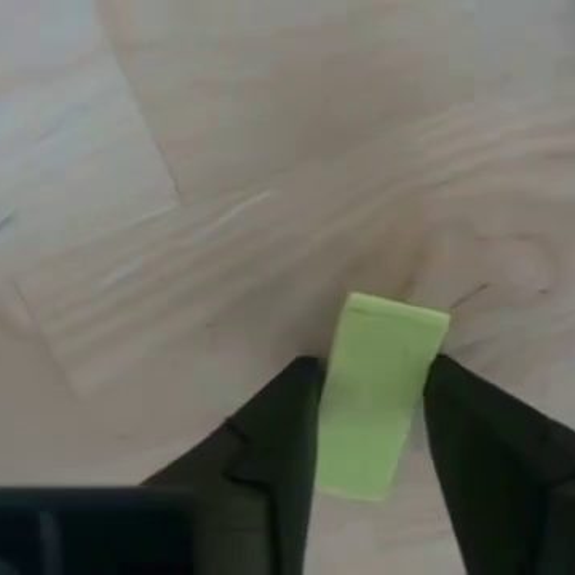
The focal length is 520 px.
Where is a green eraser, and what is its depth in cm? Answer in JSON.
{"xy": [390, 333], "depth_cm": 9.3}
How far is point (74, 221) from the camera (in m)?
0.099
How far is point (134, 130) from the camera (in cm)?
9.3
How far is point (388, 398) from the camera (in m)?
0.097
